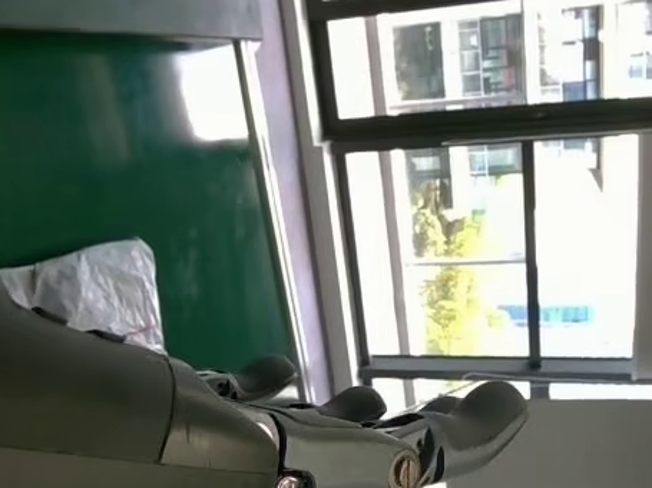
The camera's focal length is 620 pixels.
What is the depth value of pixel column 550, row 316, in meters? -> 2.65 m.
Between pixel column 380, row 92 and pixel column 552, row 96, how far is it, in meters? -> 0.71 m.
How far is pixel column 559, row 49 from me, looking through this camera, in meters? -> 2.34 m.
